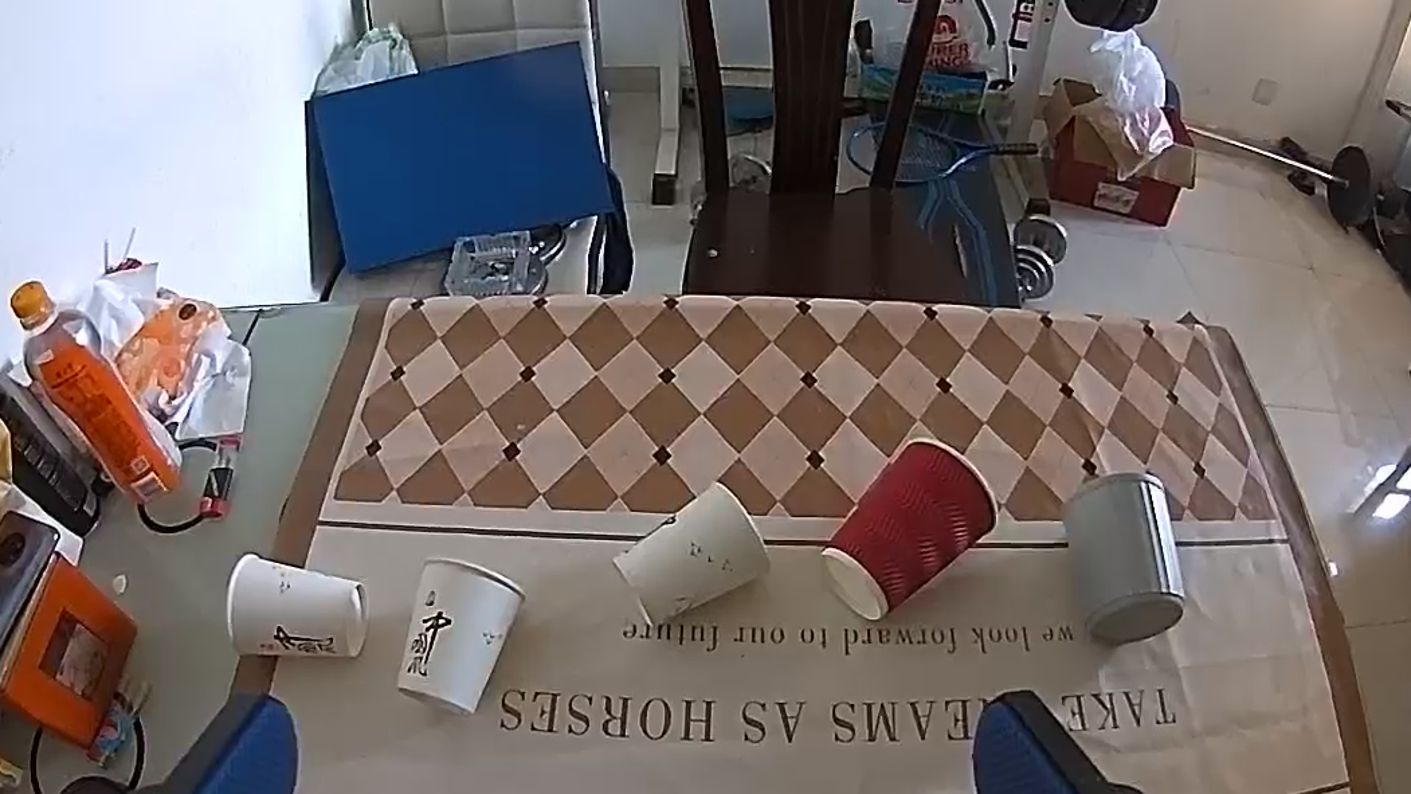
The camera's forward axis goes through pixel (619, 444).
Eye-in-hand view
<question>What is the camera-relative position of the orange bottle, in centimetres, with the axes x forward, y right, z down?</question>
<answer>(53.4, -43.7, -6.9)</answer>
